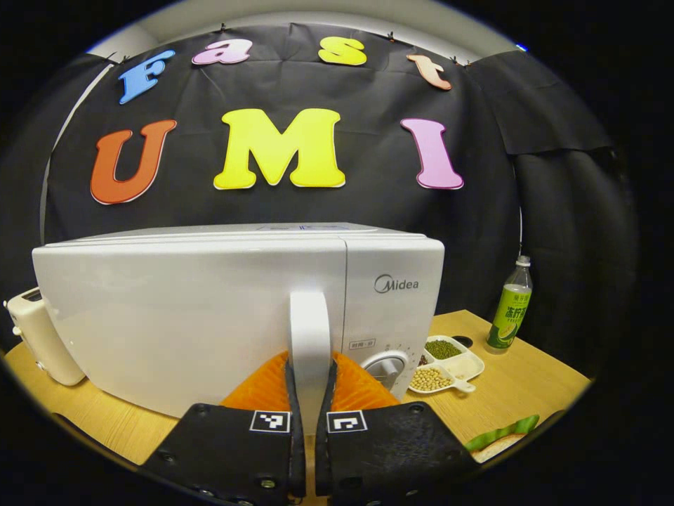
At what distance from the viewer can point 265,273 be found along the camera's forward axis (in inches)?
4.74

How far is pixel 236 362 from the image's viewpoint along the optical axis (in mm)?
126

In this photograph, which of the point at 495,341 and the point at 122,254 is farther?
the point at 495,341

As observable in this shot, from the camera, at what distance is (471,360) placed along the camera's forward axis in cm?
28.8

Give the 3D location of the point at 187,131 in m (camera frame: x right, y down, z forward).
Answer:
(-0.400, -0.388, 0.430)

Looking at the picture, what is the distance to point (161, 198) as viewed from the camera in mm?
432

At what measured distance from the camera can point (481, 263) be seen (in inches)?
25.72

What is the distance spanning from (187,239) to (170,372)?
0.396 feet

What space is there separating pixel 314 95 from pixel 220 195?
433 mm

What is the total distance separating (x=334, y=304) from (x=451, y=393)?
277 millimetres

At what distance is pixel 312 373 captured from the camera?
4.17 inches

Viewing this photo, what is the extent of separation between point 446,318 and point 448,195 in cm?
39.7

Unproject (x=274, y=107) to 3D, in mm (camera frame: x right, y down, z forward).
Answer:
(-162, -466, 490)

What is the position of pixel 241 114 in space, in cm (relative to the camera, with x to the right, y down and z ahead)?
(-25.1, -43.8, 46.8)

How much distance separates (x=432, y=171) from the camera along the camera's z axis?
583mm

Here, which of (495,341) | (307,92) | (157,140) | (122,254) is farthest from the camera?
(307,92)

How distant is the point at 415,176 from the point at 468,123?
16.92 inches

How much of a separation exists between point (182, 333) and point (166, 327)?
1.3 cm

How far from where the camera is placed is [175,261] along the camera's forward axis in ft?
0.351

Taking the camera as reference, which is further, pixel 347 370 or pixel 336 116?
pixel 336 116

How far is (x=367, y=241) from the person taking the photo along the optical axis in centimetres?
13.3

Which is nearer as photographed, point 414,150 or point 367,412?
point 367,412

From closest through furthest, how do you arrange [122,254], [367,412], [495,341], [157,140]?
[367,412] < [122,254] < [495,341] < [157,140]
